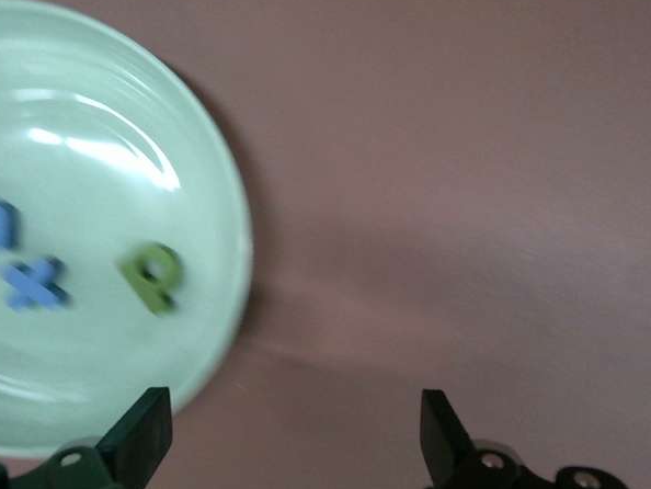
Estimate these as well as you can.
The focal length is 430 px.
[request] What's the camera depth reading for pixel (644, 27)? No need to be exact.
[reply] 0.21 m
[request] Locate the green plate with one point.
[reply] (203, 182)
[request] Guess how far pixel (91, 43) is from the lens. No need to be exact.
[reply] 0.18 m
